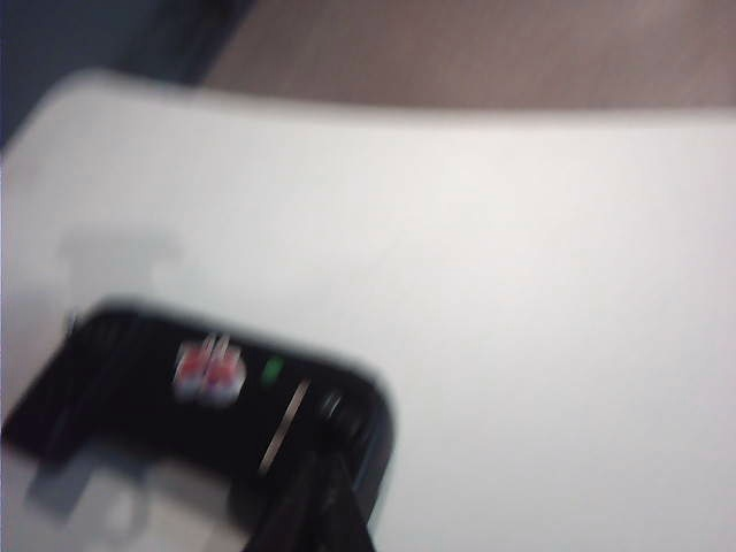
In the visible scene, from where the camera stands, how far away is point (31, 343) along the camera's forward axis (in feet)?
1.28

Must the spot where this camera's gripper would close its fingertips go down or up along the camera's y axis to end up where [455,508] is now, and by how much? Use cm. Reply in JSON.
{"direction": "down", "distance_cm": 7.9}

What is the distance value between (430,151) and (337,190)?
7.3 cm

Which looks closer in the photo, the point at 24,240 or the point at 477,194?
the point at 477,194

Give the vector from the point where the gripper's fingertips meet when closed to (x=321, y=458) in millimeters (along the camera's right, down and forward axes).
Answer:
(-16, 50, 152)

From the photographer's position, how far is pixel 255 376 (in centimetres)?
28.9

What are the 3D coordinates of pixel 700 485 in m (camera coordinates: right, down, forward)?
(0.146, 0.095, 0.234)

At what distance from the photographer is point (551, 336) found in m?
0.29

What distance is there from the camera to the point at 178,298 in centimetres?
37.1

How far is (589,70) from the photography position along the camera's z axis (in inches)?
49.78

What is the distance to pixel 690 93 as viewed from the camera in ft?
3.78

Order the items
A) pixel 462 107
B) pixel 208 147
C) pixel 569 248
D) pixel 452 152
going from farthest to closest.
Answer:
pixel 462 107 → pixel 208 147 → pixel 452 152 → pixel 569 248

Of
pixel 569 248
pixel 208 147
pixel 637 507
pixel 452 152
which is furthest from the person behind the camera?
pixel 208 147

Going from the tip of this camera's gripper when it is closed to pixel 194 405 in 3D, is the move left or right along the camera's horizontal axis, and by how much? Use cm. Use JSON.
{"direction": "left", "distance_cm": 9.1}

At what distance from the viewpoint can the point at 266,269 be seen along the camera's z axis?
1.190 ft

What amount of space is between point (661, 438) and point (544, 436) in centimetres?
5.3

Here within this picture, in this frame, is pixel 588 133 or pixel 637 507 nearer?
pixel 637 507

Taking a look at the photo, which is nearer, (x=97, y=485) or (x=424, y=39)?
(x=97, y=485)

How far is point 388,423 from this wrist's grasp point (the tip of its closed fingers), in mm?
166

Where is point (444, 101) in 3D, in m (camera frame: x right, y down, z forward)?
(0.180, -0.445, 1.350)

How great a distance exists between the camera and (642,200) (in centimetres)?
30.9

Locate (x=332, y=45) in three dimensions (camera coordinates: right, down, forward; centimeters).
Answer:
(-12.6, -69.0, 158.2)

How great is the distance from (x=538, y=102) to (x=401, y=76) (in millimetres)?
387

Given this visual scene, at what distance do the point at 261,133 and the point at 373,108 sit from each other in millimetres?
1038

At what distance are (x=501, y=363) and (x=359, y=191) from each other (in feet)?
0.53

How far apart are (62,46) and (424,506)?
142.4cm

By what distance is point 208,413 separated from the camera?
28.6cm
